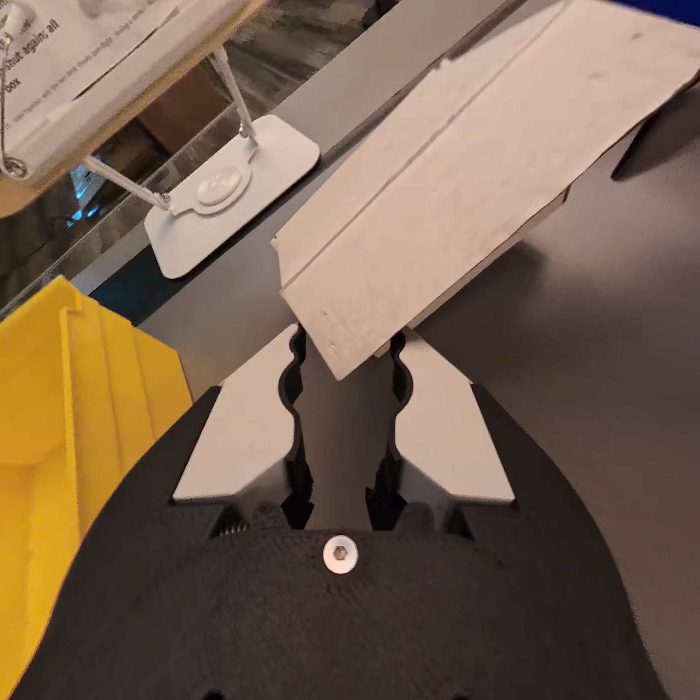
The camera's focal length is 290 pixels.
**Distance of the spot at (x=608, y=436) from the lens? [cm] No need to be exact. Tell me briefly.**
From the lens, the spot at (x=608, y=436) is about 15 cm away.

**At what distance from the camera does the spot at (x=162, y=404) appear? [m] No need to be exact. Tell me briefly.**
From the viewpoint of this photo, the spot at (x=162, y=404) is 0.21 m away.

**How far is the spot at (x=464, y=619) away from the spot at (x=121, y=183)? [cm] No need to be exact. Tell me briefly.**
The estimated distance from the spot at (x=121, y=183) to the spot at (x=464, y=619) is 39 cm.

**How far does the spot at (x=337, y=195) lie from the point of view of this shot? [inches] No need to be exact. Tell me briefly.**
Seen from the camera, the spot at (x=337, y=195) lies at a depth of 6 in.

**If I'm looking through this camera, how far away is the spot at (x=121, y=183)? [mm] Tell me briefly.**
The spot at (x=121, y=183) lies at roughly 284 mm from the camera.

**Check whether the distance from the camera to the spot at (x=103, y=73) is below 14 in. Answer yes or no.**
Yes.

